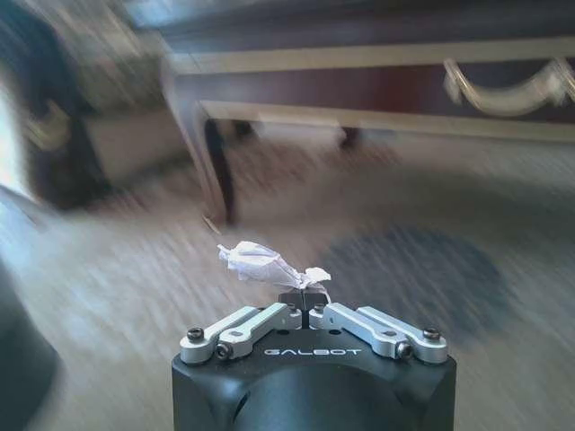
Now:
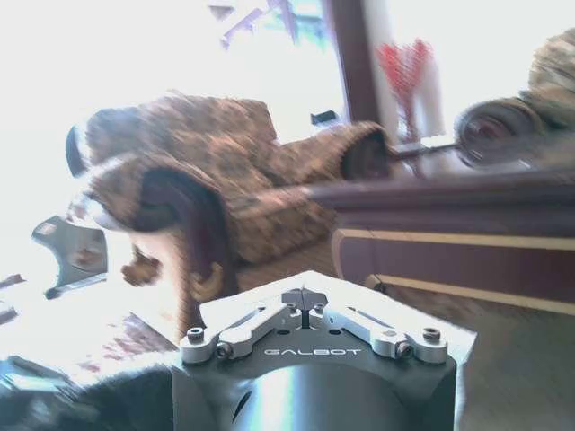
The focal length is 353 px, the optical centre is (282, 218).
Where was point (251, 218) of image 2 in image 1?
[101, 65]
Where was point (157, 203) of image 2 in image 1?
out of view
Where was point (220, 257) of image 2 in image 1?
[62, 101]
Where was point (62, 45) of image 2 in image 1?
out of view
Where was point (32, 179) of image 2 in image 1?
out of view
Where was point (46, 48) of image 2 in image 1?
out of view
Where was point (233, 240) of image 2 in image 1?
[78, 86]
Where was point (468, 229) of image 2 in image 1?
[265, 51]
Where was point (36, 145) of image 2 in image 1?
out of view
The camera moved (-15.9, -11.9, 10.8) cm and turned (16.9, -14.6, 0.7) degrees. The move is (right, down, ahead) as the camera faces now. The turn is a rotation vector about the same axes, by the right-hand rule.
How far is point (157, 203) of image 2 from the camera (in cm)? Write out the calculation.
In image 1: out of view, so can't triangulate
Depth by eye ≈ 94.2 cm
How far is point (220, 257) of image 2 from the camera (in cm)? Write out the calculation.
In image 1: (62, 101)
Lens distortion: small
With the camera's turn undone = (62, 101) rotated by (-16.9, 14.6, -0.7) degrees = (178, 218)
Shift in x = 178 - 220 = -42 px
Pixels from centre = 178 - 282 = -104 px
Depth = (focal length · move right - pixels from centre · move ahead) / shift = (353 · (-15.9) - (-104) · 10.8) / (-42) = (-5612.7 - (-1123.2)) / (-42) = -4489.5 / (-42) = 106.9 cm
